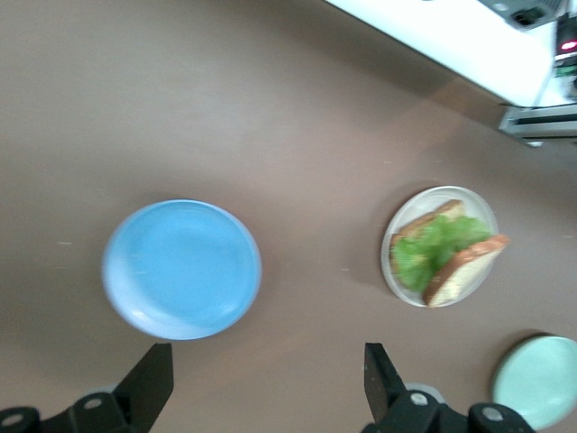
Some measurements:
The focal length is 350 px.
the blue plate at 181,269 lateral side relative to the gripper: left
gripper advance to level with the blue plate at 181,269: 31.7cm
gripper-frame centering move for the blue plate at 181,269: 14.2cm left, 3.3cm down
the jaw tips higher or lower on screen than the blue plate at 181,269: lower
